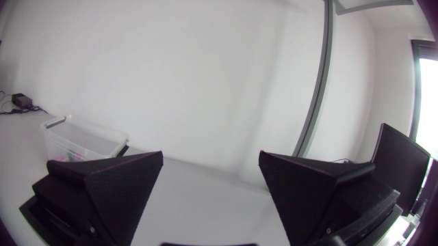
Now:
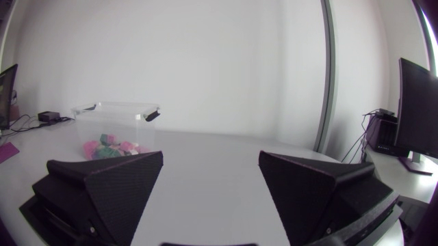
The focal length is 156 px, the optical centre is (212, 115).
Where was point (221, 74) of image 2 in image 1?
[198, 104]
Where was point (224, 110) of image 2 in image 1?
[194, 139]
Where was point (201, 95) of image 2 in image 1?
[174, 120]
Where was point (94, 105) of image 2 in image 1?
[64, 117]
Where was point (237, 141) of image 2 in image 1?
[202, 174]
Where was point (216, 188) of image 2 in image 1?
[176, 230]
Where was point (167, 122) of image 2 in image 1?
[135, 139]
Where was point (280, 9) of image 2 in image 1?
[277, 45]
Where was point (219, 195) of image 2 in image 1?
[178, 237]
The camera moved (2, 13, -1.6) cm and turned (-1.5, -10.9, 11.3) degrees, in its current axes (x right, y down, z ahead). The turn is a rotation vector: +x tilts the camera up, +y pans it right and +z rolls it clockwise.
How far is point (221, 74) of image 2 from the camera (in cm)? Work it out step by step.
Same point in image 1: (198, 104)
Lens distortion: small
Without the rotation = (198, 104) rotated by (1.5, 10.9, -11.3) degrees = (225, 100)
Disparity in y = 100 - 74 = 26 px
Pixels from centre = 100 - 115 = -15 px
Depth = (focal length · move down - pixels from centre · move ahead) / disparity = (156 · 13 - (-15) · (-1.6)) / 26 = (2028 - 24) / 26 = 2004 / 26 = 77.1 cm
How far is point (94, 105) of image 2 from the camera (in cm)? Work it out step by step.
Same point in image 1: (64, 117)
Lens distortion: too large to triangulate
Estimated depth ≈ 47.1 cm
